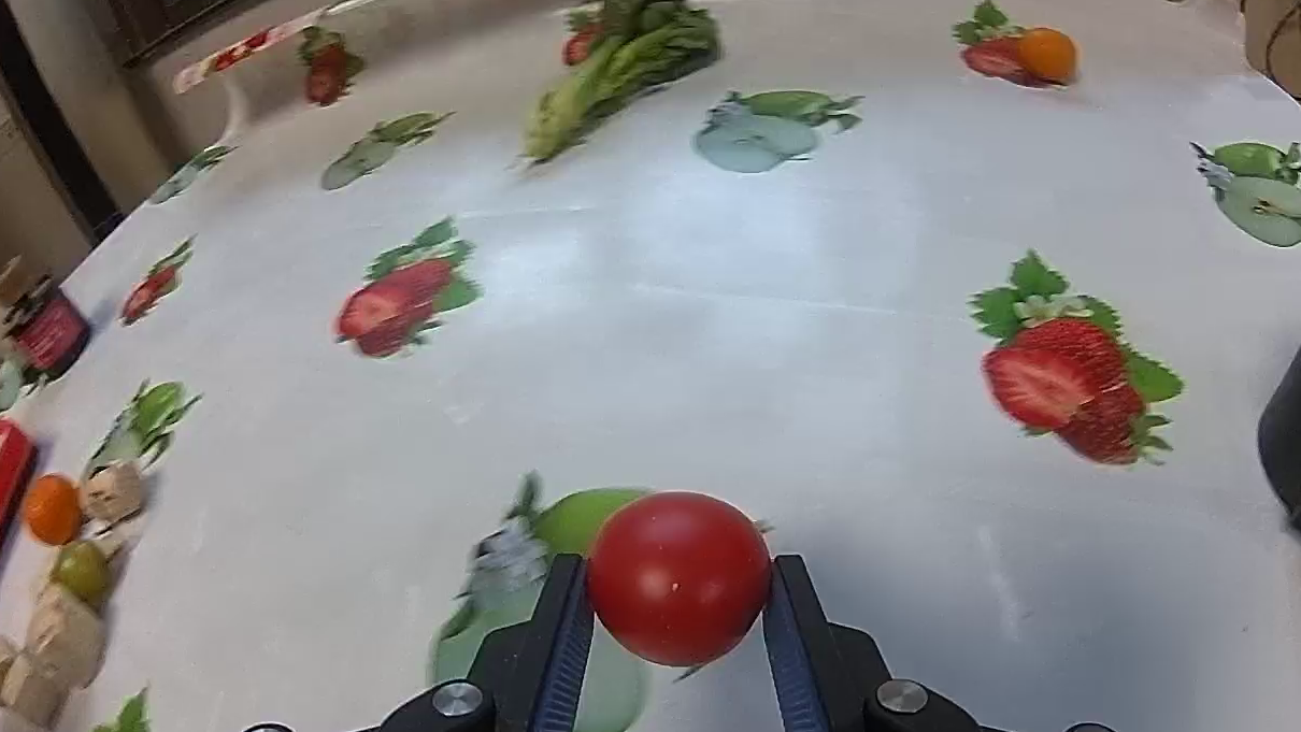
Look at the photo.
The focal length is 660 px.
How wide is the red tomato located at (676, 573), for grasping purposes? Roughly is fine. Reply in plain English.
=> The width across the red tomato located at (676, 573) works out to 3 centimetres.
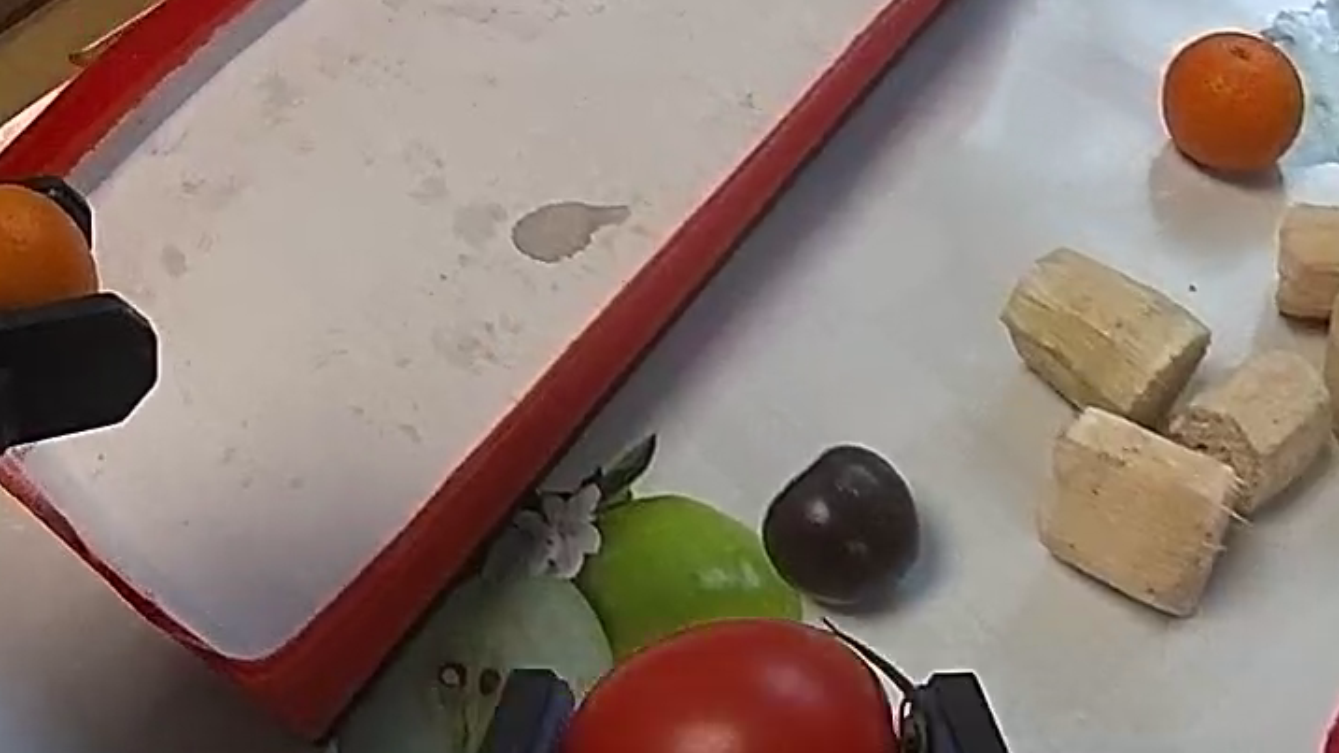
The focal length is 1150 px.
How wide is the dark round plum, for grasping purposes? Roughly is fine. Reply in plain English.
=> The width across the dark round plum works out to 3 centimetres.
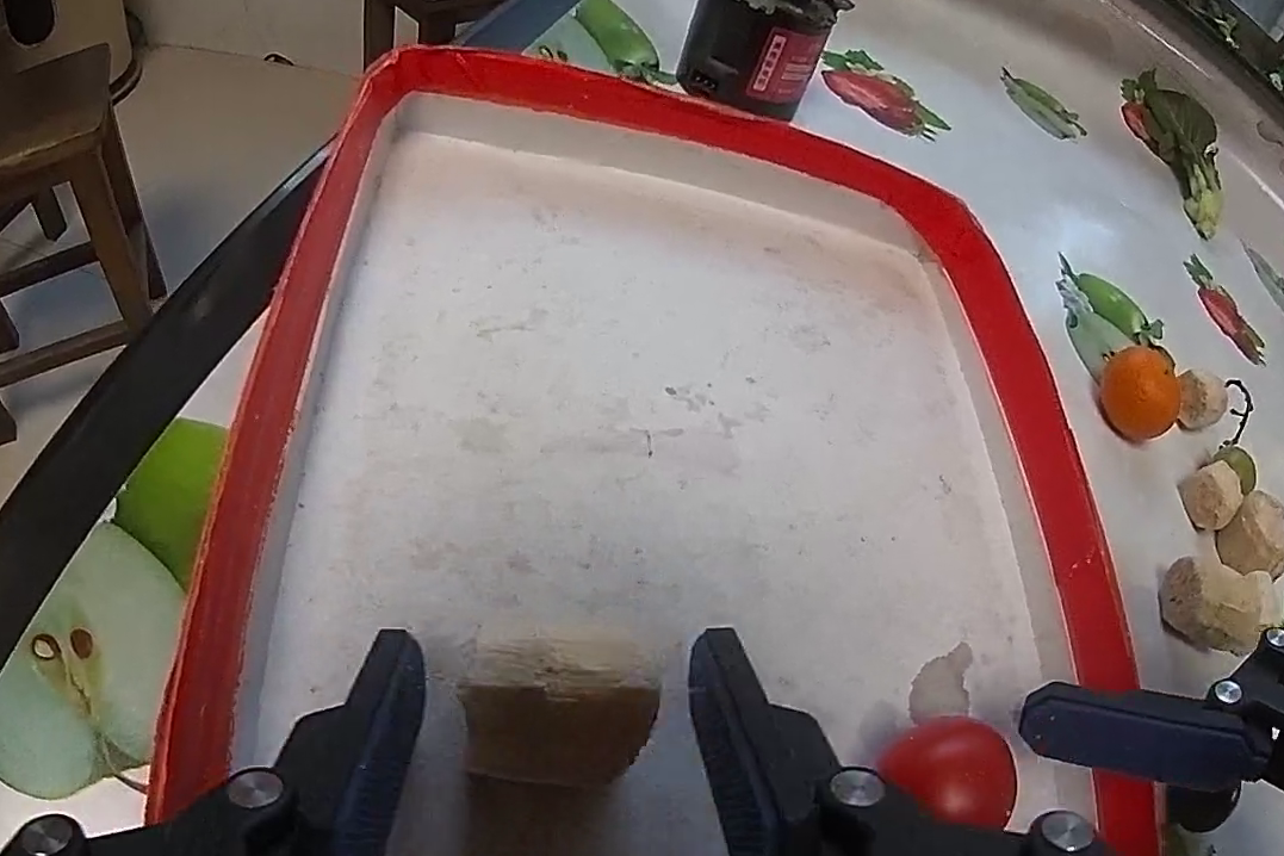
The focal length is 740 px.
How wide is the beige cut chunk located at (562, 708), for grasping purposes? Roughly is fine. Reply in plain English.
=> The width across the beige cut chunk located at (562, 708) works out to 3 centimetres.
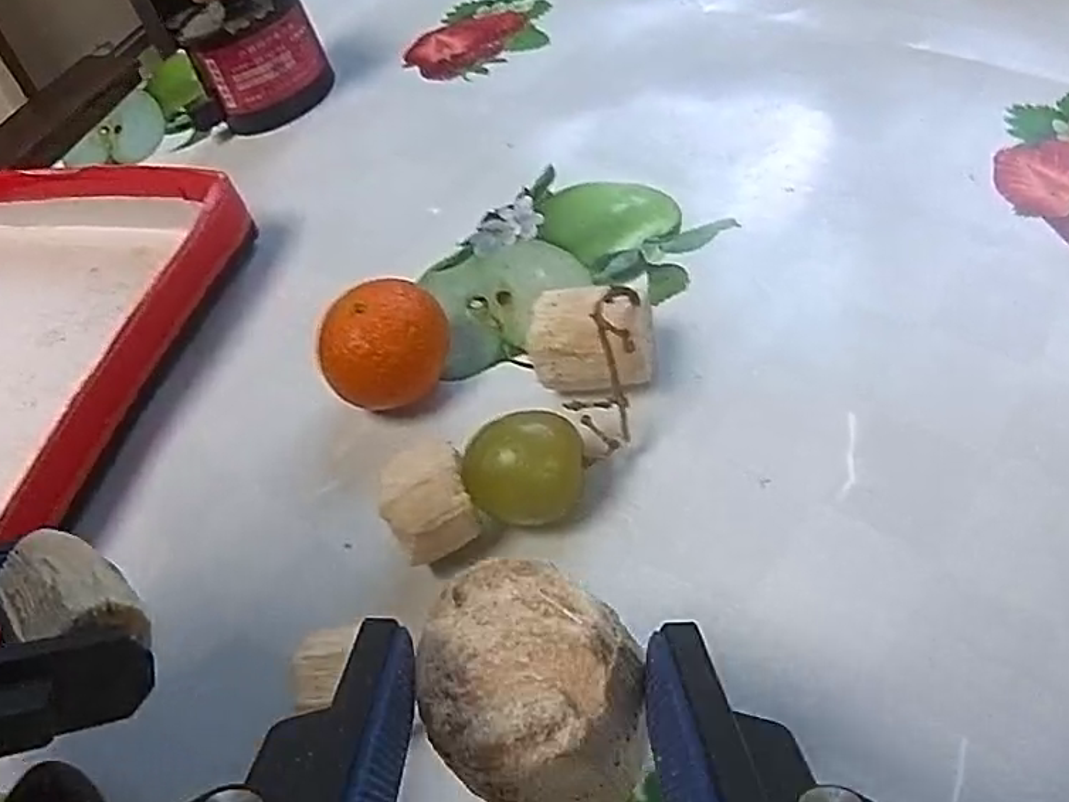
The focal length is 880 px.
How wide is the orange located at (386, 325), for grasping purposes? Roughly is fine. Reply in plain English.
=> The width across the orange located at (386, 325) works out to 4 centimetres.
